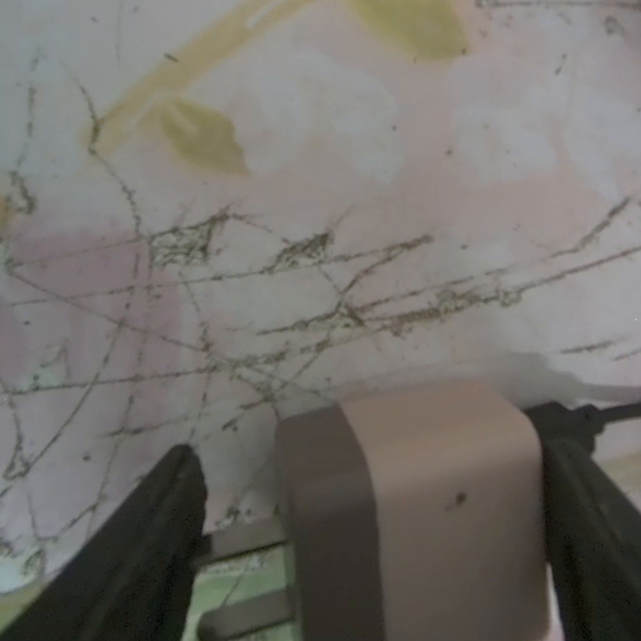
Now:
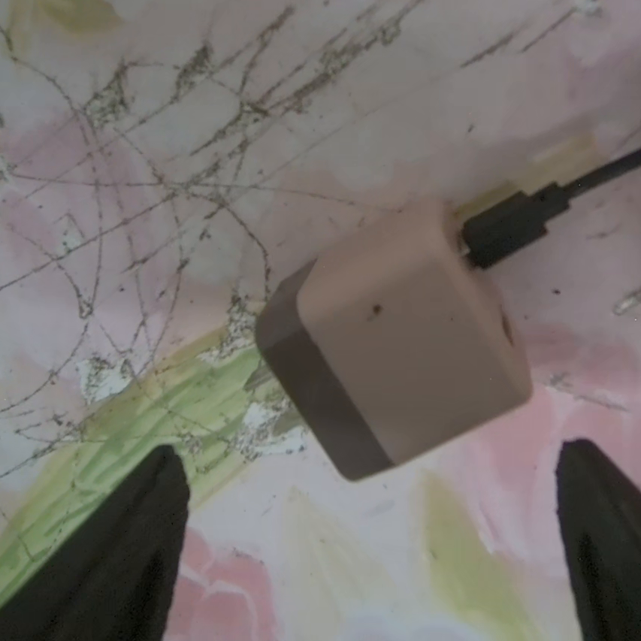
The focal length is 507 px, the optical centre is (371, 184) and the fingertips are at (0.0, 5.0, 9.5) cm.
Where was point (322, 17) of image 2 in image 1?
[454, 258]
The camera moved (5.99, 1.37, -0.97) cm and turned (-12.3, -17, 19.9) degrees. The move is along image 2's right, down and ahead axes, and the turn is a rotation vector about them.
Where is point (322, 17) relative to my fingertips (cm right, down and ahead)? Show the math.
In image 1: (454, 258)
Lens distortion: small
Corrected for the turn = (454, 258) rotated by (12.3, 17, -19.9) degrees = (622, 88)
Parallax in x = 622 - 322 = 300 px
Pixels from centre = 622 - 371 = 251 px
Depth = (focal length · move right - pixels from centre · move ahead) / parallax = (507 · 5.99 - 251 · (-0.97)) / 300 = (3036.93 - (-243.47)) / 300 = 3280.4 / 300 = 10.9 cm
Right of the camera ≈ -1.1 cm
Down from the camera ≈ -3.4 cm
Offset = (right, down, depth) - fingertips = (-1.1, -3.4, 10.9) - (0.0, 5.0, 9.5) = (-1.1, -8.4, 1.4) cm
Between the fingers? no
